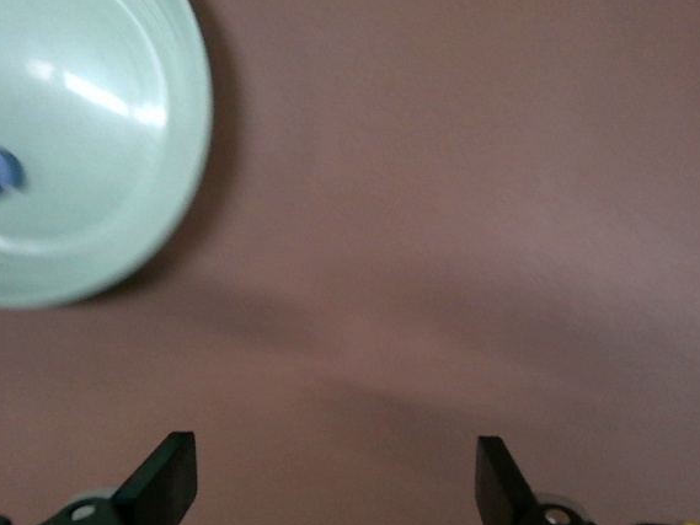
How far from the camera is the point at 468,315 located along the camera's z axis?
263 millimetres

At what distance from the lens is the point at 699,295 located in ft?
0.860

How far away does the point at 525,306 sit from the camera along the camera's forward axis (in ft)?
0.863

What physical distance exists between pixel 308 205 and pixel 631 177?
0.176 meters

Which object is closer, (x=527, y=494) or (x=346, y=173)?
(x=527, y=494)

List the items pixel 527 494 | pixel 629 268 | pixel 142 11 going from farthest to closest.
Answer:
pixel 629 268
pixel 142 11
pixel 527 494

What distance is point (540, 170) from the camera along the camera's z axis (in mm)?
254

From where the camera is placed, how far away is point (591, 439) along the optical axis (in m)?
0.273

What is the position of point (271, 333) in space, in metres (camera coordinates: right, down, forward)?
(-0.043, 0.040, 0.265)

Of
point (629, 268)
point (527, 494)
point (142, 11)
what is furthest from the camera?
point (629, 268)

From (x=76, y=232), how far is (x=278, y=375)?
0.130 m

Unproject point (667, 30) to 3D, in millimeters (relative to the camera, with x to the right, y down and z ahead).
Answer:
(166, -121, 245)

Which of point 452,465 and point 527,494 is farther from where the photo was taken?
point 452,465

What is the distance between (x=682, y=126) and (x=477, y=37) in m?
0.121

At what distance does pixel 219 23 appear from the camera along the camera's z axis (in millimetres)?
244

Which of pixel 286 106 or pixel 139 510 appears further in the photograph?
pixel 286 106

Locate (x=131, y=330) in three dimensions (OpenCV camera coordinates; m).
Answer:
(-0.120, 0.037, 0.264)

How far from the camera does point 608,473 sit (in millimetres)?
276

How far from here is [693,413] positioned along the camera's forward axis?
27.1 cm

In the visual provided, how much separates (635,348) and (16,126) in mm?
353

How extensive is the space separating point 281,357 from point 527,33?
0.216m

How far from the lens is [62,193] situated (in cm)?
25.0

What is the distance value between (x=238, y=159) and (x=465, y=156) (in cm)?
12.0
